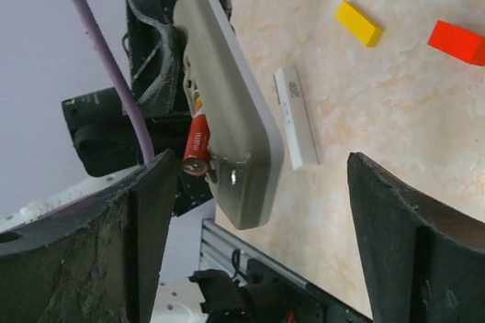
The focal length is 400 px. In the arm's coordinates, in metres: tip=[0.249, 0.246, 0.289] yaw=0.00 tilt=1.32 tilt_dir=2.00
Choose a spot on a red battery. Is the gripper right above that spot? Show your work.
Red battery: pixel (197, 155)
Going straight down, the gripper lands at: (261, 159)
Gap right in the image: about -0.016 m
Gap up in the image: about 0.002 m
Image right, in the arm's axes = (cos(yaw), sin(yaw)) = (cos(0.00), sin(0.00)) = (1.000, 0.000)
Image up, in the arm's axes = (-sin(yaw), cos(yaw)) = (0.000, 1.000)
Move = gap right * image right + gap up * image up = -0.016 * (1.000, 0.000) + 0.002 * (0.000, 1.000) = (-0.016, 0.002) m
Target = tip + move = (0.249, 0.246) + (-0.016, 0.002) = (0.233, 0.248) m
Length of the move = sqrt((-0.016)^2 + 0.002^2) = 0.016 m
Lined up (within 0.02 m)? 0.016 < 0.02, so yes
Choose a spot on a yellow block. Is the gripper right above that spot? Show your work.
Yellow block: pixel (359, 25)
Going straight down, the gripper lands at: (261, 159)
Gap right in the image: about -0.194 m (as if seen from straight overhead; perspective puts the point's pixel right of the landing spot)
Gap up in the image: about 0.183 m
Image right, in the arm's axes = (cos(yaw), sin(yaw)) = (cos(0.00), sin(0.00)) = (1.000, 0.000)
Image up, in the arm's axes = (-sin(yaw), cos(yaw)) = (0.000, 1.000)
Move = gap right * image right + gap up * image up = -0.194 * (1.000, 0.000) + 0.183 * (0.000, 1.000) = (-0.194, 0.183) m
Target = tip + move = (0.249, 0.246) + (-0.194, 0.183) = (0.055, 0.429) m
Length of the move = sqrt((-0.194)^2 + 0.183^2) = 0.267 m
Lined up (within 0.02 m)? 0.267 >= 0.02, so no
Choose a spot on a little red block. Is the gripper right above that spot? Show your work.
Little red block: pixel (465, 45)
Going straight down, the gripper lands at: (261, 159)
Gap right in the image: about -0.061 m (as if seen from straight overhead; perspective puts the point's pixel right of the landing spot)
Gap up in the image: about 0.114 m
Image right, in the arm's axes = (cos(yaw), sin(yaw)) = (cos(0.00), sin(0.00)) = (1.000, 0.000)
Image up, in the arm's axes = (-sin(yaw), cos(yaw)) = (0.000, 1.000)
Move = gap right * image right + gap up * image up = -0.061 * (1.000, 0.000) + 0.114 * (0.000, 1.000) = (-0.061, 0.114) m
Target = tip + move = (0.249, 0.246) + (-0.061, 0.114) = (0.188, 0.360) m
Length of the move = sqrt((-0.061)^2 + 0.114^2) = 0.129 m
Lined up (within 0.02 m)? 0.129 >= 0.02, so no
